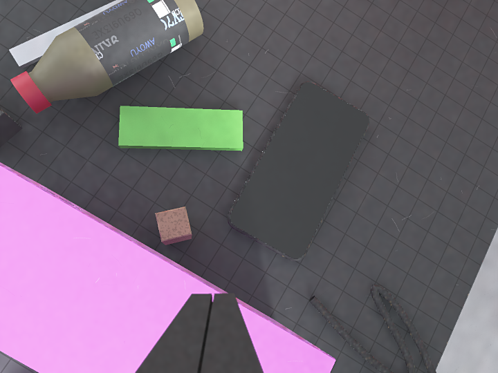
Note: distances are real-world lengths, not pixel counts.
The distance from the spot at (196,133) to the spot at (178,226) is 10 cm.
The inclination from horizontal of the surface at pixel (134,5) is 15 deg.
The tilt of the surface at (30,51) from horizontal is 0 deg.
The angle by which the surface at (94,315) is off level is 0 deg.
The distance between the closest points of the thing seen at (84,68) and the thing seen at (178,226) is 11 cm.
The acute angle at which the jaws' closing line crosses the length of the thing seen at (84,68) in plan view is 36 deg.
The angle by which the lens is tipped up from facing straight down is 14 deg.
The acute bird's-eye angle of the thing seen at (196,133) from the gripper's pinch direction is 1 deg.
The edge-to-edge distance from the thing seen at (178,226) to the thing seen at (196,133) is 6 cm.
